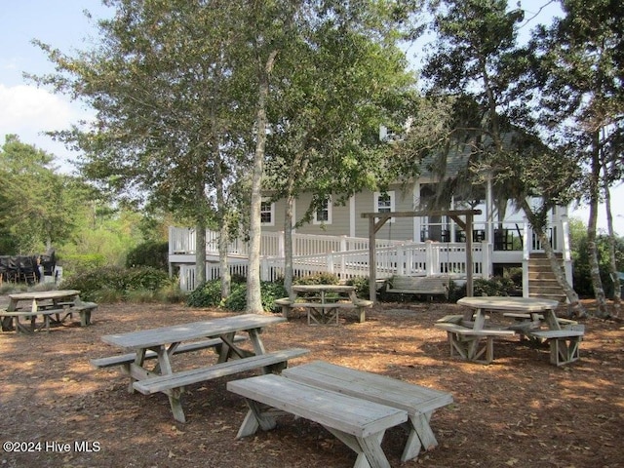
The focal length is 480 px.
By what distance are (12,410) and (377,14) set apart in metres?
10.3

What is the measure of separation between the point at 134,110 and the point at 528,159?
31.7 ft

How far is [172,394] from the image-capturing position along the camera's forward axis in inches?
173

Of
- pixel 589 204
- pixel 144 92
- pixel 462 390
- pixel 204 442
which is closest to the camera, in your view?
pixel 204 442

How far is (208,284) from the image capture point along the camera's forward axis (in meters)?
14.0

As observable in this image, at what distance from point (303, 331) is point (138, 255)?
50.8 feet

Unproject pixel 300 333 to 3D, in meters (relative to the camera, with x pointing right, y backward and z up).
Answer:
(-0.21, -8.84, -1.83)

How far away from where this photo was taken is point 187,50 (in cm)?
1142

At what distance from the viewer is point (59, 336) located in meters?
9.09

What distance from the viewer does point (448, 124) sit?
11297mm

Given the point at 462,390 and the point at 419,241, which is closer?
the point at 462,390

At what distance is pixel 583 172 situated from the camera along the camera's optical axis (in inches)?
370

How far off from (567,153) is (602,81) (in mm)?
1431

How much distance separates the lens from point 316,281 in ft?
44.5

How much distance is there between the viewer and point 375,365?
6.34 m

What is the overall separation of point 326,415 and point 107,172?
13.0 meters

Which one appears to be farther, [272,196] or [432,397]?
[272,196]

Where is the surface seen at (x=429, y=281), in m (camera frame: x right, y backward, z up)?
(3.11, -12.79, -1.25)

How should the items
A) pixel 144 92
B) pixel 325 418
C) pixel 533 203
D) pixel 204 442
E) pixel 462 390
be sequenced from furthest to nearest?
1. pixel 533 203
2. pixel 144 92
3. pixel 462 390
4. pixel 204 442
5. pixel 325 418

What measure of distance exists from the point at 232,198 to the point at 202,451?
10320 mm

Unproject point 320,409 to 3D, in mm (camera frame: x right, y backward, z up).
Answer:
(56, -3279, -1196)

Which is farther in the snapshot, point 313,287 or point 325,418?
point 313,287

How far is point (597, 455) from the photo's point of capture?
3.61 metres
